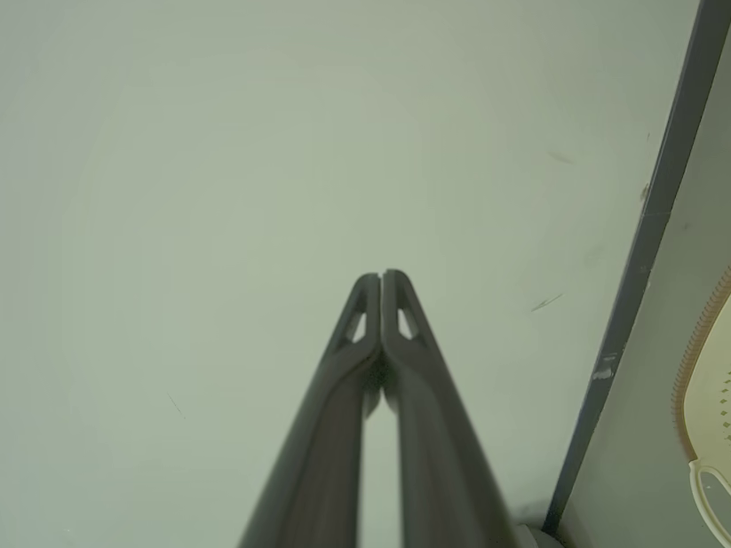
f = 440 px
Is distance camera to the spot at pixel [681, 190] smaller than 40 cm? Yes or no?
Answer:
No.
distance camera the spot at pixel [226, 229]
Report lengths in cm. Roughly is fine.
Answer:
That's 56 cm.
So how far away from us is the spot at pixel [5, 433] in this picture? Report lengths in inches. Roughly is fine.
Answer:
28 in from the camera.
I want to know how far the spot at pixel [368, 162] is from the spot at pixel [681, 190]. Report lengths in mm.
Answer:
Around 433 mm, point to point.
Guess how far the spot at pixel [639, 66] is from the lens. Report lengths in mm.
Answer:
502 mm.
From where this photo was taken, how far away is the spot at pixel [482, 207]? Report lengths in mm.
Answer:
Roughly 590 mm.
